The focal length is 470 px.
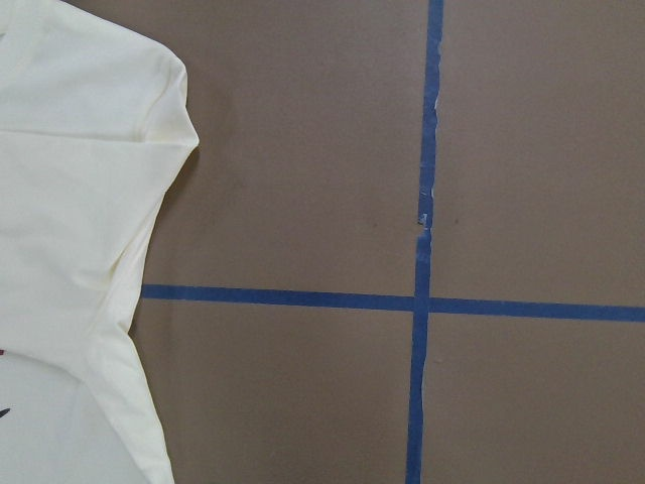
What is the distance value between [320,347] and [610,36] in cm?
28.7

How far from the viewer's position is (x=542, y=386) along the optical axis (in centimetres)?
31.0

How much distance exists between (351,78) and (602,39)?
171 mm

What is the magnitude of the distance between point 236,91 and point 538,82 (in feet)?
0.68

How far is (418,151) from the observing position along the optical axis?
1.042 ft

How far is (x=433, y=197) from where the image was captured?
31.7 centimetres

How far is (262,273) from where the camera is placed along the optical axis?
12.67 inches

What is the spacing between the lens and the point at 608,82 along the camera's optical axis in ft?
1.02

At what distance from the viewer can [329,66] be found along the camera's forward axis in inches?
12.70

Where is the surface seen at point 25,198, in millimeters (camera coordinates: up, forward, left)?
(30, 332, 213)

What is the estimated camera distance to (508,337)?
0.31 meters

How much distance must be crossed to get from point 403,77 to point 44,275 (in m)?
0.28

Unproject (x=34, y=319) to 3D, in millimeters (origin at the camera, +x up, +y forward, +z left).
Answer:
(-55, 322, 200)

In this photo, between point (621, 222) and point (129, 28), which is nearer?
point (621, 222)

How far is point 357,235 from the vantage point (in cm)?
31.9

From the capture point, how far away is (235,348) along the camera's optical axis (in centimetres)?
32.2

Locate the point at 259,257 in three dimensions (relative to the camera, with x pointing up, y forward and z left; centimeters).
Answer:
(-1.2, 32.2, 4.4)

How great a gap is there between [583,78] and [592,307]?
15.4 cm

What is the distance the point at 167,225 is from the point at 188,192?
0.091 feet
